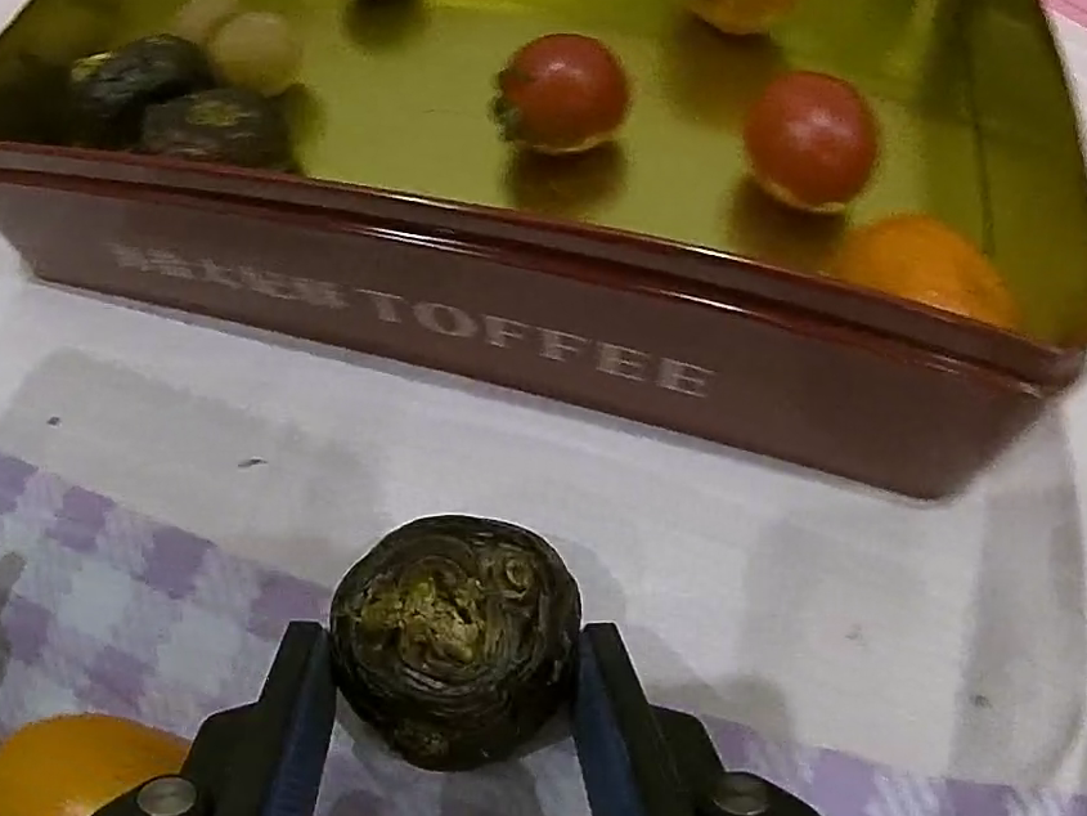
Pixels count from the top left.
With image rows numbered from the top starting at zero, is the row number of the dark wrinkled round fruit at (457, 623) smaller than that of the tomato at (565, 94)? no
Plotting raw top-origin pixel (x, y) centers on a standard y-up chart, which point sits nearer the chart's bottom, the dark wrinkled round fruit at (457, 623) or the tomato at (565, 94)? the tomato
